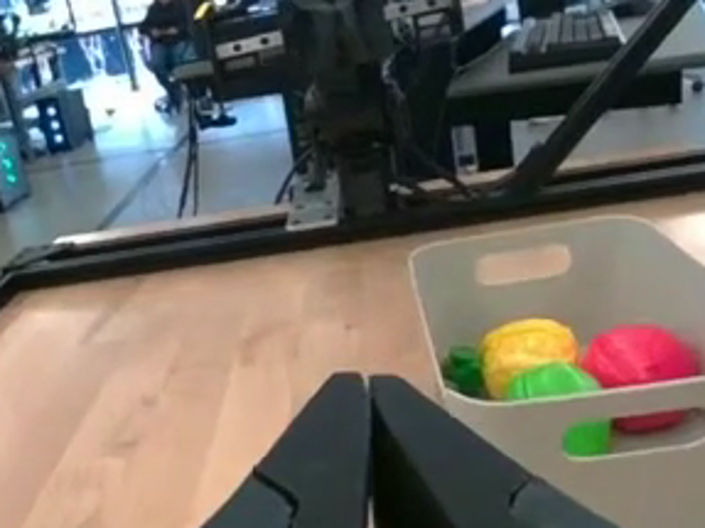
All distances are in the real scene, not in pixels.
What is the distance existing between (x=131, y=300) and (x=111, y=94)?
453.1 cm

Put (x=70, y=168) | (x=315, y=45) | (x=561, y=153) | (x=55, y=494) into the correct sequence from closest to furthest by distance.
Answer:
1. (x=55, y=494)
2. (x=315, y=45)
3. (x=561, y=153)
4. (x=70, y=168)

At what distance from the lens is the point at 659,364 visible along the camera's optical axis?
394mm

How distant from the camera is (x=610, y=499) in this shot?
0.329m

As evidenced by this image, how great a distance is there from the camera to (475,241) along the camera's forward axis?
1.610 ft

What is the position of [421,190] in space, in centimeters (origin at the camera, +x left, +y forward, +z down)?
(-6.4, 77.3, -7.1)

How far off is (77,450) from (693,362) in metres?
0.350

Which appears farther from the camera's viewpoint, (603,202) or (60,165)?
(60,165)

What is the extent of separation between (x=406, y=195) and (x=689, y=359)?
0.402 m

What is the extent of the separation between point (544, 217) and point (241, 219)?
0.996 ft

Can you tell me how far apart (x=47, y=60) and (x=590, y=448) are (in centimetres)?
494.5

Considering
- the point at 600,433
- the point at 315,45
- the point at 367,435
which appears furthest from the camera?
the point at 315,45

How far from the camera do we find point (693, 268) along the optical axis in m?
0.406

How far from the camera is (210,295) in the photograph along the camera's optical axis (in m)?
0.679

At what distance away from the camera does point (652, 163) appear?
785mm

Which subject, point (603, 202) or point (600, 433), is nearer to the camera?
point (600, 433)

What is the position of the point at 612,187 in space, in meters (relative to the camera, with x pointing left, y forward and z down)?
(-0.233, 0.736, -0.069)

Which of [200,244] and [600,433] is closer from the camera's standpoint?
[600,433]

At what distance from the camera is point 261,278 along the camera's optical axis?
698mm

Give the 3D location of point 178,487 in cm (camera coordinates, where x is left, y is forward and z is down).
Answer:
(9.5, 42.2, 12.1)

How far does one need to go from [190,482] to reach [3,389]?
223mm

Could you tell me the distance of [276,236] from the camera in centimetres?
75.3

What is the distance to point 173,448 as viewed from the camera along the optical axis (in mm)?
460
